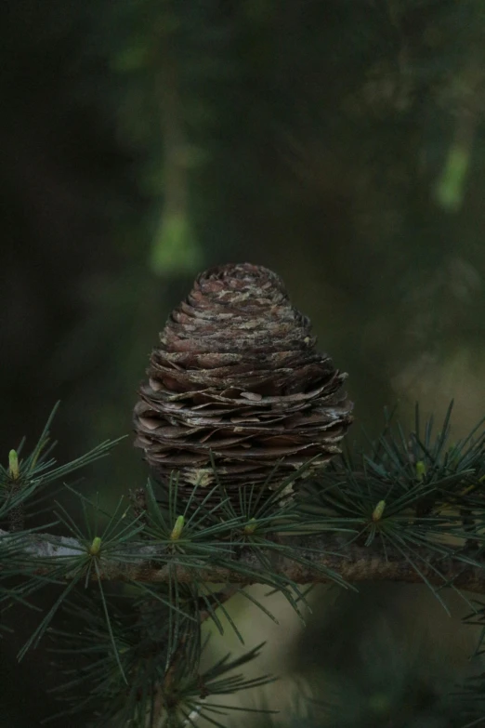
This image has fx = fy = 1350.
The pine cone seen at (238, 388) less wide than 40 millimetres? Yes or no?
No
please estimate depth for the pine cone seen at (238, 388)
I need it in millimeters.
414 millimetres
